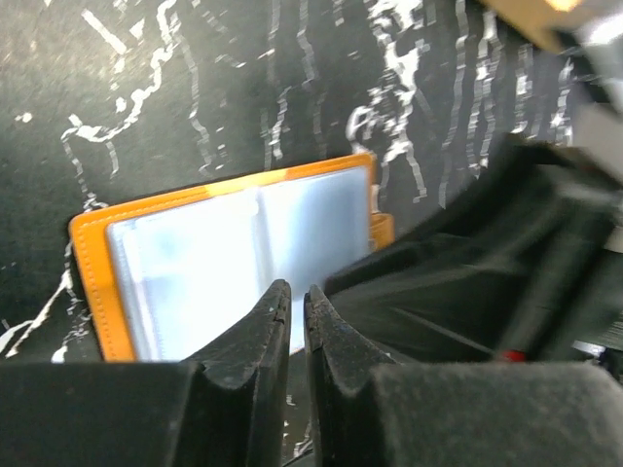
Estimate depth: the open orange leather card holder located at (189,263).
Answer: 17.8 cm
How far is the open orange leather card holder located at (189,263) to the spot at (352,178)?
Answer: 9.9 cm
Between the spot at (561,82) and the black marbled table located at (14,117), what's the distance?
Answer: 44.4 cm
